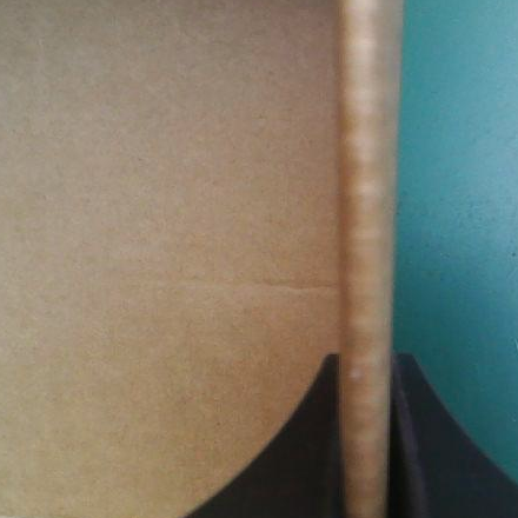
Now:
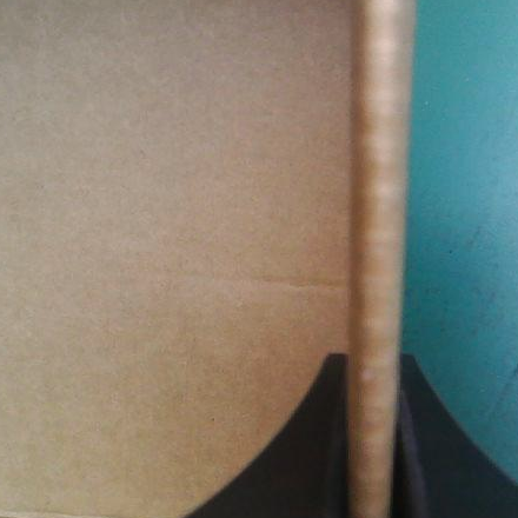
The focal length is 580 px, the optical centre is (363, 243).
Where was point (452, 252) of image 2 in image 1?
hidden
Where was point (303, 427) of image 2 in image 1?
on the gripper
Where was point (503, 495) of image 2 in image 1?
on the gripper
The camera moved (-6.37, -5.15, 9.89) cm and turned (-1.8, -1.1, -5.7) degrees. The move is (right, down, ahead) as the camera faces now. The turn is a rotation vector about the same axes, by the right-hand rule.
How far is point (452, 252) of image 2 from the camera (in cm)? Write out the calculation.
In image 1: hidden, so can't triangulate
Estimated depth ≈ 30.0 cm
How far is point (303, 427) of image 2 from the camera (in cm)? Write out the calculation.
In image 1: it moves with the camera, so can't triangulate
Estimated depth ≈ 8.9 cm
